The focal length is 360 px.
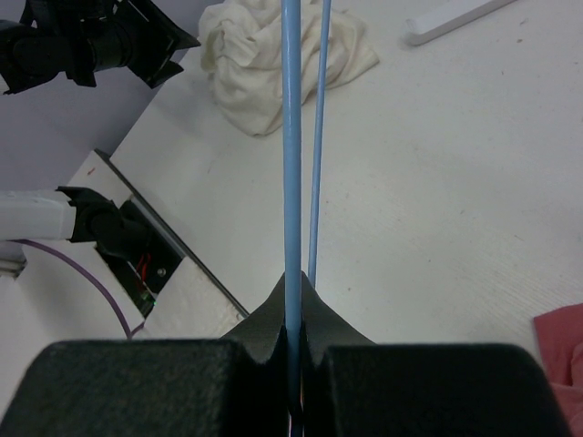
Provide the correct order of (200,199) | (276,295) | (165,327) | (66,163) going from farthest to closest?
(66,163) → (200,199) → (165,327) → (276,295)

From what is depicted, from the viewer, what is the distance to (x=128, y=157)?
72.1 centimetres

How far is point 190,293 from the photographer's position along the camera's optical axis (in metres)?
0.54

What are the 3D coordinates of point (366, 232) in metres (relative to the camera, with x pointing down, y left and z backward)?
(0.011, -0.086, -0.456)

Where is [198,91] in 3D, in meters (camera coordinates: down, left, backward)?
(-0.255, 0.193, -0.685)

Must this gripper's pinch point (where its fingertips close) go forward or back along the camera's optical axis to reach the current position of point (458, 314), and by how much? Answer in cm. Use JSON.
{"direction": "forward", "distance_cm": 23.4}

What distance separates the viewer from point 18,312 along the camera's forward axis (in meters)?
0.72

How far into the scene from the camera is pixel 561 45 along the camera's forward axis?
0.42 m

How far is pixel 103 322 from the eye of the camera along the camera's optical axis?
0.61 metres

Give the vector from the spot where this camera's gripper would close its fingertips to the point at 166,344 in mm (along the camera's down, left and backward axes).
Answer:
(-6, 11, 115)

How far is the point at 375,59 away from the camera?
52.3 centimetres

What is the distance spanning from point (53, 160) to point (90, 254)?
218 millimetres

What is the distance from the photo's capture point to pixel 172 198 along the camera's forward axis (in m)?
0.63

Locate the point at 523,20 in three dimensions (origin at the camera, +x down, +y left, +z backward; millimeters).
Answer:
(-258, -284, -448)

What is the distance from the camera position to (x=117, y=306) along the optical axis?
0.61m

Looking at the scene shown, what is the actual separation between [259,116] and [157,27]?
18.2 centimetres

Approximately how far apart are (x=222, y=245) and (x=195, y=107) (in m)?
0.29

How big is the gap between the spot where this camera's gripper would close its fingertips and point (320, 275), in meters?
0.32

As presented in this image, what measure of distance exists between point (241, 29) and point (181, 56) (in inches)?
11.86

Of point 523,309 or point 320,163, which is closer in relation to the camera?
point 523,309

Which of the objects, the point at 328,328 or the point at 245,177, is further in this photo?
the point at 245,177

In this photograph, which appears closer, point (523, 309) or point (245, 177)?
point (523, 309)

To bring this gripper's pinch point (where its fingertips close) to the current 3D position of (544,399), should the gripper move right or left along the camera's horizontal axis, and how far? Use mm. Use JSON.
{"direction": "right", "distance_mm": 23}

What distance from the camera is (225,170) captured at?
0.59m

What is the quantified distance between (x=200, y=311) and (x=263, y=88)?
0.34m

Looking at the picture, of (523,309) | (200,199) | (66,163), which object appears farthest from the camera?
(66,163)

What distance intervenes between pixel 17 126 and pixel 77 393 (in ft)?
2.67
